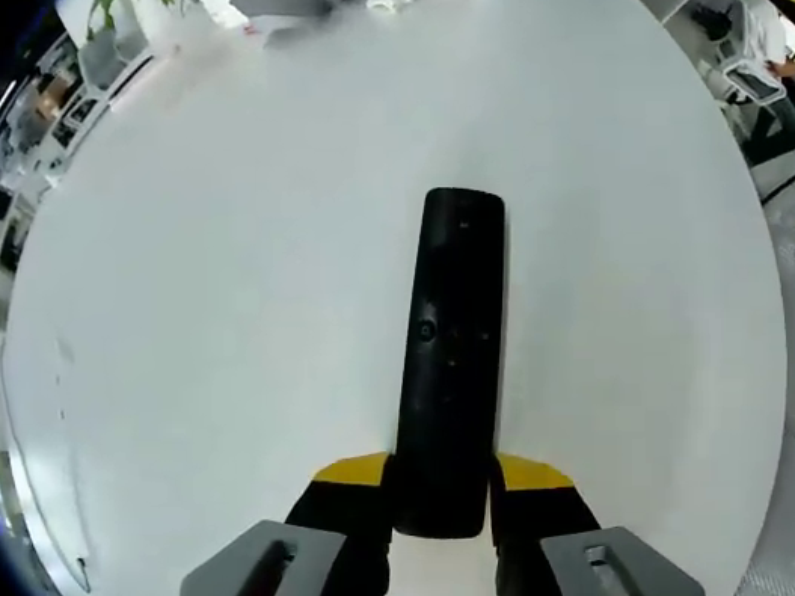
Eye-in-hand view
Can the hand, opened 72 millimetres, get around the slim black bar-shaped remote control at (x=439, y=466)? yes
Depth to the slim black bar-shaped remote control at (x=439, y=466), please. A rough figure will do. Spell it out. one hundred six millimetres
